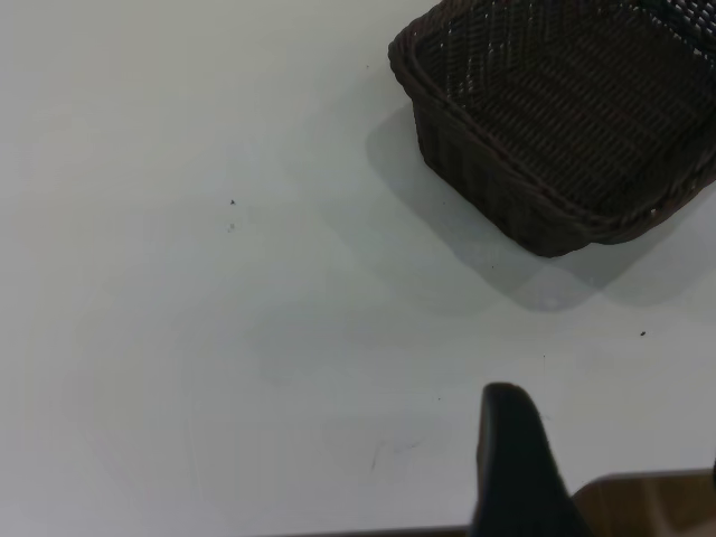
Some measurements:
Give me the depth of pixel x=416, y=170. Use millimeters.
508 millimeters
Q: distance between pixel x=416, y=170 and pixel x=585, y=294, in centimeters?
15.0 centimeters
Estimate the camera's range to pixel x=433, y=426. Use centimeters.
42.2 centimeters
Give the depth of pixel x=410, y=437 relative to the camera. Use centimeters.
41.9 centimeters
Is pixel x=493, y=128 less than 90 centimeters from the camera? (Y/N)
Y
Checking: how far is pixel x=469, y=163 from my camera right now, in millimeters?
432 millimeters
